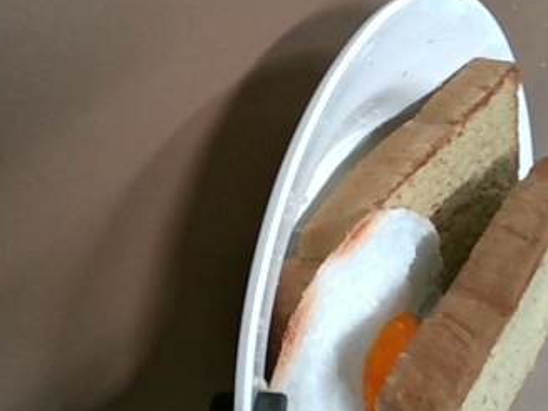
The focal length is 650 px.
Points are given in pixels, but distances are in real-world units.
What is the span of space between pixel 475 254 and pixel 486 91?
0.196 feet

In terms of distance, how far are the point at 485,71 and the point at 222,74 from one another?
3.91 inches

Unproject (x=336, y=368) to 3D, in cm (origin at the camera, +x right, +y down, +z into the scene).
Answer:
(1.7, 4.4, 17.9)

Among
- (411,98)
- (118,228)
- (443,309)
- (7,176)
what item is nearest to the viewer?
(7,176)

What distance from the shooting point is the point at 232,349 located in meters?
0.19

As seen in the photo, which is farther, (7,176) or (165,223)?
(165,223)

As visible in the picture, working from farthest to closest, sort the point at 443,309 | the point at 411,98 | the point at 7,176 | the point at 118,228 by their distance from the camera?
1. the point at 411,98
2. the point at 443,309
3. the point at 118,228
4. the point at 7,176

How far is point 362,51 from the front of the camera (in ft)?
0.54

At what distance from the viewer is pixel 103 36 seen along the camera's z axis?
143 mm

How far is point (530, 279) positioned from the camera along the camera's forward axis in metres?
0.18

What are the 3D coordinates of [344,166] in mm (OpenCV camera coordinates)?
(23, -13, 211)

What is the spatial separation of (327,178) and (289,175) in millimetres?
63

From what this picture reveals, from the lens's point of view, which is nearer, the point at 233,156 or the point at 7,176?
the point at 7,176

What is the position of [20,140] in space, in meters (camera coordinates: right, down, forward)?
(-0.051, -0.013, 0.132)

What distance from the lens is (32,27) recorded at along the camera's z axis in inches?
5.12

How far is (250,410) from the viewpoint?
0.462 feet

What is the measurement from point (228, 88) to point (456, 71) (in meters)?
0.09

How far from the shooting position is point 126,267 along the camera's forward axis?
15.8cm

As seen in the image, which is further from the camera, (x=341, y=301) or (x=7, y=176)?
(x=341, y=301)

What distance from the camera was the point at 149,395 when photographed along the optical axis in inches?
6.69

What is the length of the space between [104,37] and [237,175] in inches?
2.23

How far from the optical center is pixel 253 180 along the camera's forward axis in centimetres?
19.0

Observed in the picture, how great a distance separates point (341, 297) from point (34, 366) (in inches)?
3.15
